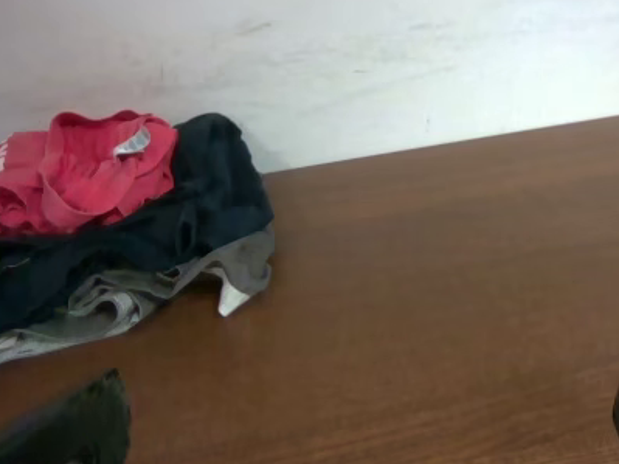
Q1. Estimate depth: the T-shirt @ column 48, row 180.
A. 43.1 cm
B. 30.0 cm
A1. A. 43.1 cm

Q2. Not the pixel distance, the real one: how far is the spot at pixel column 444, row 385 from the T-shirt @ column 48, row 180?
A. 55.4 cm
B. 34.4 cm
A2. B. 34.4 cm

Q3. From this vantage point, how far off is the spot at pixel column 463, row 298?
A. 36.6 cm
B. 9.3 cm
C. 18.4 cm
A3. A. 36.6 cm

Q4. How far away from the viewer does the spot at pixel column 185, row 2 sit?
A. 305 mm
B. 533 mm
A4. B. 533 mm

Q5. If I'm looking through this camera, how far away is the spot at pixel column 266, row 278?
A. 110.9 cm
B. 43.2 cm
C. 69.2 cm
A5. B. 43.2 cm

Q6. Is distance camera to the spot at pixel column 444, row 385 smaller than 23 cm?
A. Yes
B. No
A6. B. No

